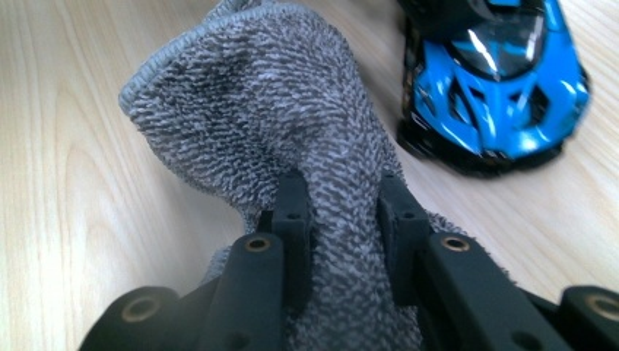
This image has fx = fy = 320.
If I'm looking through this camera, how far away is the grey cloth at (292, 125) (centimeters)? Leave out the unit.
8.7

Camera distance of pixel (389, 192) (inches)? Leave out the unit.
3.3

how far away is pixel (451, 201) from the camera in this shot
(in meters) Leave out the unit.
0.128

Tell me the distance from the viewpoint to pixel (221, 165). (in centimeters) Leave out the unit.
9.1

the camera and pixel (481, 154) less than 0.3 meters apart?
yes

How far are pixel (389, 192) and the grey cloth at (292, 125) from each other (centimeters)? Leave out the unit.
3.2

